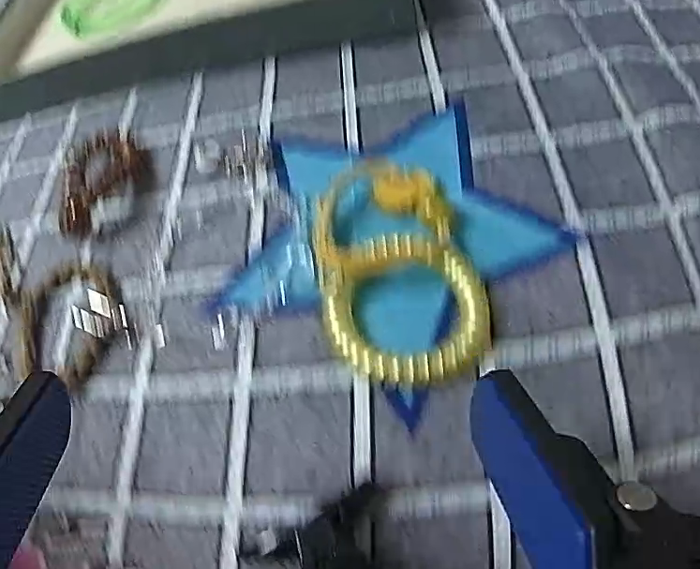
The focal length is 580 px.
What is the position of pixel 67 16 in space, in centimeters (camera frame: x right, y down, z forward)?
(-19.5, -18.7, 33.7)

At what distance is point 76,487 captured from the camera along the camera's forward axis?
0.581ft

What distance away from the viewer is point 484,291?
185mm

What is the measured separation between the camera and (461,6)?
10.77 inches

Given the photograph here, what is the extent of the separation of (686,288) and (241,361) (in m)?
0.16

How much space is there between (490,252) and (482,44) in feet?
0.39

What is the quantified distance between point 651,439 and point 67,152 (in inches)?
11.56

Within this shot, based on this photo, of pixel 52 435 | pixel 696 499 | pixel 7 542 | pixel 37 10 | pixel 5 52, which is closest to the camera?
pixel 7 542

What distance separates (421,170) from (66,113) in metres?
0.21

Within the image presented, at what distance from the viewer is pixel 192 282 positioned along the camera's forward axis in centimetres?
21.4

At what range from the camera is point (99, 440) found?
0.19 meters

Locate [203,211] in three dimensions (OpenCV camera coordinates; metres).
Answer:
(-0.060, -0.030, 0.233)

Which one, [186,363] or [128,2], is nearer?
[186,363]

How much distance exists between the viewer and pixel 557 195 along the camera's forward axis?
20.4 centimetres

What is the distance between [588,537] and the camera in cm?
6.9

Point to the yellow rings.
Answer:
(401,280)

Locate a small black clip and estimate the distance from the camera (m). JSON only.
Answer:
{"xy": [340, 533], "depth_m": 0.146}

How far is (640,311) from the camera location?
0.17 m

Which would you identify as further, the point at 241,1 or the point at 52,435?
the point at 241,1
